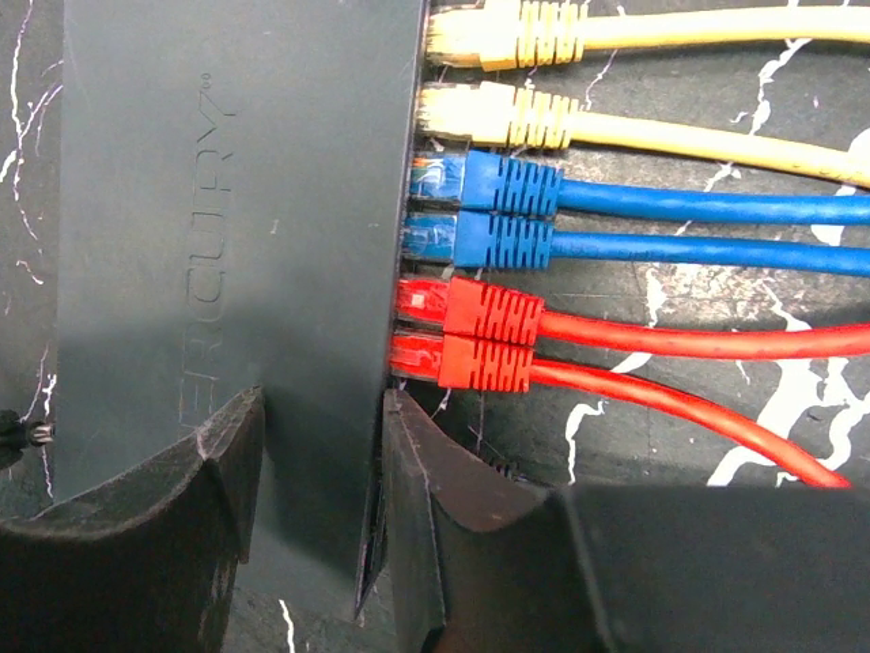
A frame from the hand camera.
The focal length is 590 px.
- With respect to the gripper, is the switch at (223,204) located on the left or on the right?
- left
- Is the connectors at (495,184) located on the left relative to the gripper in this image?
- nope
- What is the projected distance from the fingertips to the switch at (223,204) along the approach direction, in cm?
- 3.7 centimeters
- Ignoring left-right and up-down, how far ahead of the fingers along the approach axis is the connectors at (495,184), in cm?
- 2.8 centimeters
